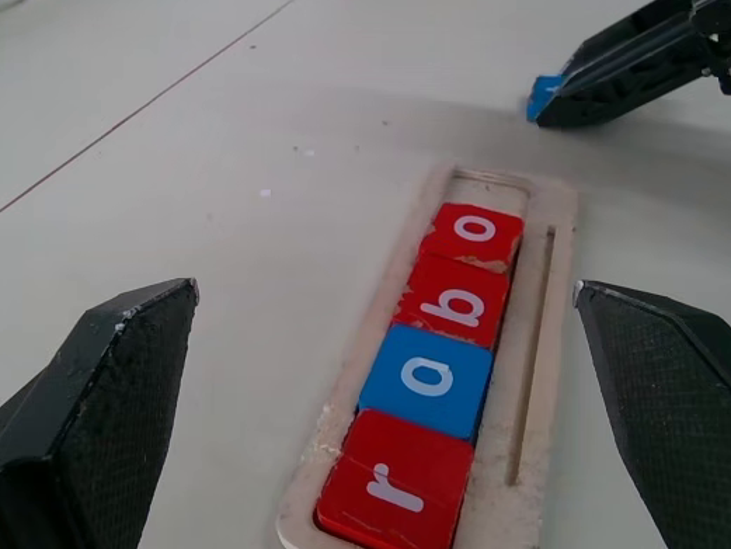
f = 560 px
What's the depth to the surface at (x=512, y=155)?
About 10.5 inches.
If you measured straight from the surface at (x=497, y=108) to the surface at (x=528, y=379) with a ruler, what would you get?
About 6.9 inches.
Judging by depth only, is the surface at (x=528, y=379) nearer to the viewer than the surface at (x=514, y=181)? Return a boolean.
True
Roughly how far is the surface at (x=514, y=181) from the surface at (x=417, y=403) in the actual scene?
About 5.1 inches.
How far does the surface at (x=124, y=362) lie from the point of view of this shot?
About 2.7 inches.
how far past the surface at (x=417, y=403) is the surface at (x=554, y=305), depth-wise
About 1.6 inches.
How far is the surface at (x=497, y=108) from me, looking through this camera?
About 11.7 inches.
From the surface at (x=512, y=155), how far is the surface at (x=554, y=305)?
About 3.9 inches.
